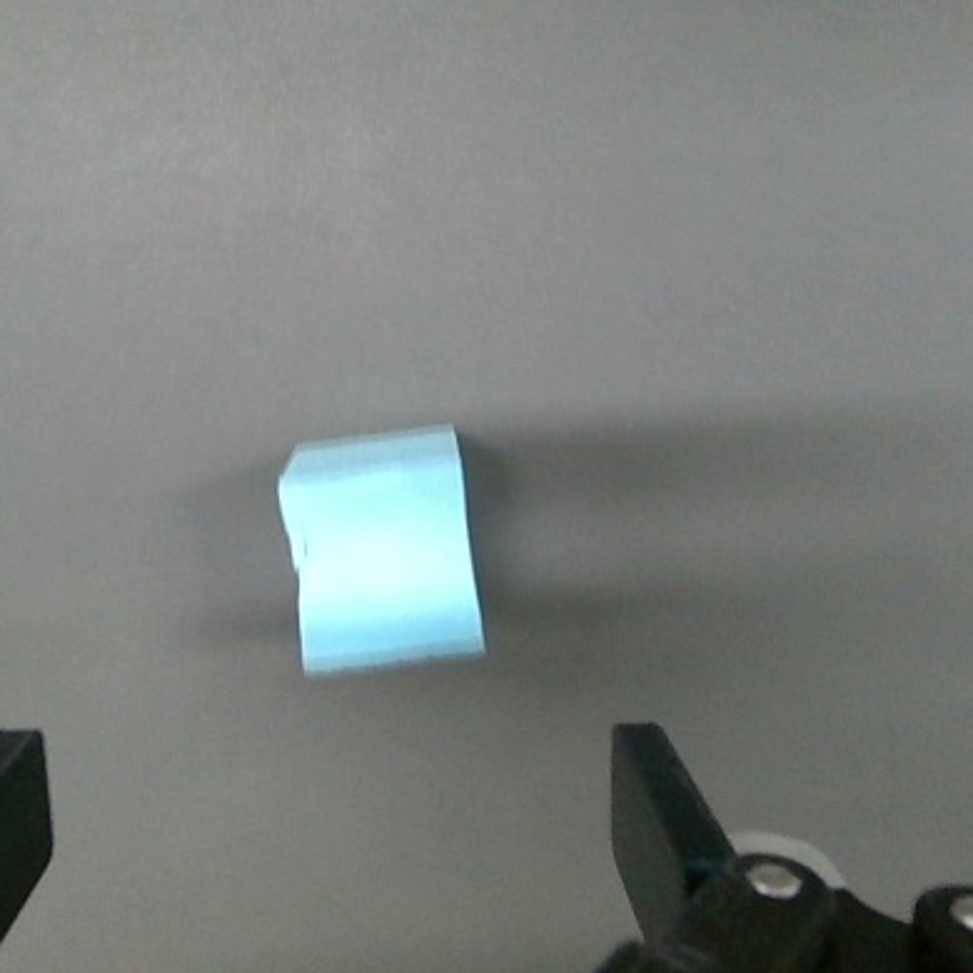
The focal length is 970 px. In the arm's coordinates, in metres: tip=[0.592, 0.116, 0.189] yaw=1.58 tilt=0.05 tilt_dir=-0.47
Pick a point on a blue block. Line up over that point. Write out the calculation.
Blue block: at (372, 507)
Where the gripper would land: (370, 573)
Offset right in the picture ≈ 0.001 m
Offset up in the picture ≈ 0.020 m
Picture right, in the arm's axes = (cos(yaw), sin(yaw)) = (cos(1.58), sin(1.58)) = (-0.009, 1.000)
Picture up, in the arm's axes = (-sin(yaw), cos(yaw)) = (-1.000, -0.009)
Move = offset right × picture right + offset up × picture up = 0.001 × (-0.009, 1.000) + 0.020 × (-1.000, -0.009) = (-0.020, 0.001) m
New position = tip + move = (0.592, 0.116) + (-0.020, 0.001) = (0.572, 0.117) m
Length of the move = √((-0.020)² + 0.001²) = 0.02002 m
Lined up before the move (within 0.02 m)? 0.02002 ≥ 0.02, so no
